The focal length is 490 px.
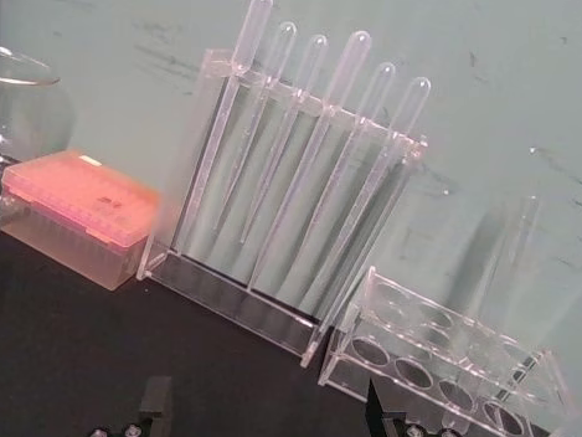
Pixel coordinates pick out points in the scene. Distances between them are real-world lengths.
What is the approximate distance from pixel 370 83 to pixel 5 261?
0.295 metres

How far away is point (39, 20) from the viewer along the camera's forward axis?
405 millimetres

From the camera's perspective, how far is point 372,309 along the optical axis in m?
0.367

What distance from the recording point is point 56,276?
348 mm

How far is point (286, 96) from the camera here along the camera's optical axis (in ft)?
1.126

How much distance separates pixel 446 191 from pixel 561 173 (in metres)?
0.076

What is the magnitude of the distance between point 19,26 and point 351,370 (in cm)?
40.3

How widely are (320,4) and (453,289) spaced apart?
0.242m

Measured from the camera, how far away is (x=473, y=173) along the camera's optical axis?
0.370m

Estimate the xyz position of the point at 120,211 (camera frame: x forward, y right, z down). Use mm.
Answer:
(367, -131, -5)

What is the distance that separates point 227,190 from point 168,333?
13.0 cm

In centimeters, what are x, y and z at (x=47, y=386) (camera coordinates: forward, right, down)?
(26.3, -13.8, 9.6)

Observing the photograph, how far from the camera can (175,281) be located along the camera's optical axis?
1.307 ft

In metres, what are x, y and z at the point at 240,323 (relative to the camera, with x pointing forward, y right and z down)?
(0.385, -0.041, 0.084)

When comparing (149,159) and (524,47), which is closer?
(524,47)

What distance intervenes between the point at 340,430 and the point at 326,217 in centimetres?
16.0

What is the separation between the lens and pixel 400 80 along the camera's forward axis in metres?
0.359

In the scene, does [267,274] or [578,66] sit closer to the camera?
[578,66]

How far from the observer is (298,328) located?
1.346ft

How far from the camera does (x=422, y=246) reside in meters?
0.397
